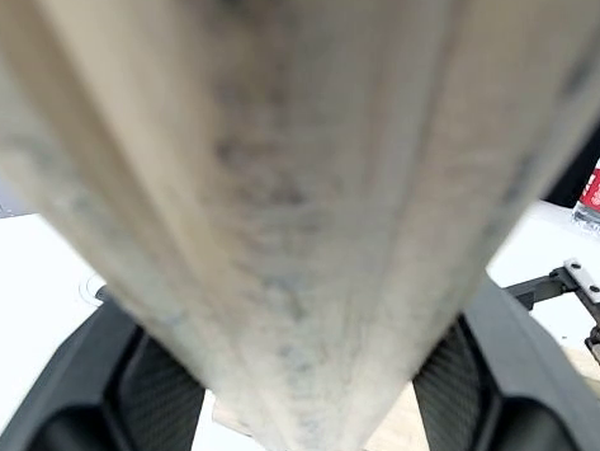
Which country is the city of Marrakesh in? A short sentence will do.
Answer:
Marrakesh is in Morocco.
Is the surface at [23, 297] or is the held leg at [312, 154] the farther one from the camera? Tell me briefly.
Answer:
That's the surface at [23, 297].
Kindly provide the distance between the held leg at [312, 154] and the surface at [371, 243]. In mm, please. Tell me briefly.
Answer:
Best guess: 15 millimeters.
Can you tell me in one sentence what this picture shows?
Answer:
A pale, wood-like piece fills much of the view between two dark gripper fingers, above a white surface with a few objects near the edges.
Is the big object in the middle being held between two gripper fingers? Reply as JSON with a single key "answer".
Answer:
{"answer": "yes"}
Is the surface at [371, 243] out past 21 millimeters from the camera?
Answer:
Yep.
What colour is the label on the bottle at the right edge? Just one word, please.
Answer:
Red
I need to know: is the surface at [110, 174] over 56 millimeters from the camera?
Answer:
Nope.
